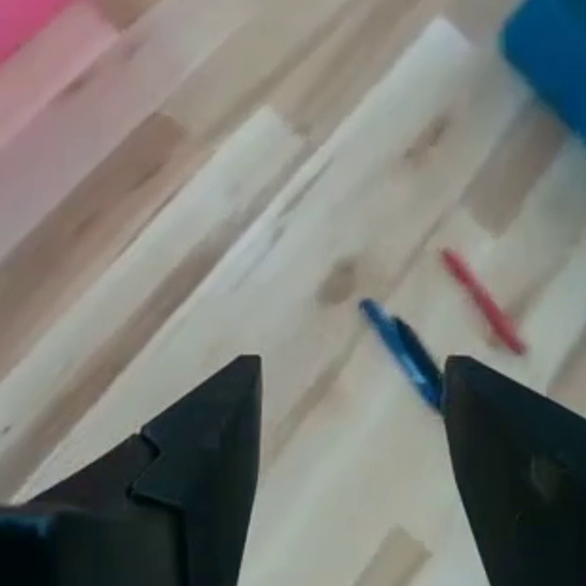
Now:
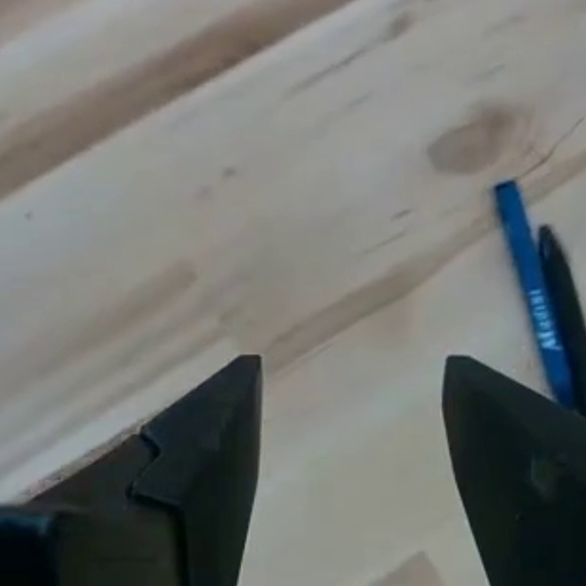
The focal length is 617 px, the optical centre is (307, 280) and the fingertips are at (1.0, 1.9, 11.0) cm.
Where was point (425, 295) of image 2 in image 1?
[342, 383]
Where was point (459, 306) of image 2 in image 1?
[362, 381]
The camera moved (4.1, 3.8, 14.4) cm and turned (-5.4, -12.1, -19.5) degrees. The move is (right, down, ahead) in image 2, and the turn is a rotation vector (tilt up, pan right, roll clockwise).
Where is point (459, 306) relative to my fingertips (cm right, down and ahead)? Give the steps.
In image 1: (362, 381)
Lens distortion: small
Corrected for the turn = (362, 381) rotated by (5.4, 12.1, 19.5) degrees = (465, 361)
Disparity in y = 361 - 306 = 55 px
Pixels from centre = 361 - 280 = 81 px
Depth = (focal length * move down - pixels from centre * move ahead) / disparity = (617 * 3.8 - 81 * 14.4) / 55 = (2344.6 - 1166.4) / 55 = 1178.2 / 55 = 21.4 cm
Right of the camera = (x - centre x) * depth / focal length = (459 - 307) * 21.4 / 617 = 5.3 cm
Down from the camera = (y - centre y) * depth / focal length = (306 - 280) * 21.4 / 617 = 0.9 cm
Offset = (right, down, depth) - fingertips = (5.3, 0.9, 21.4) - (1.0, 1.9, 11.0) = (4.3, -1.0, 10.4) cm
Would the fingertips close on that exact spot? no
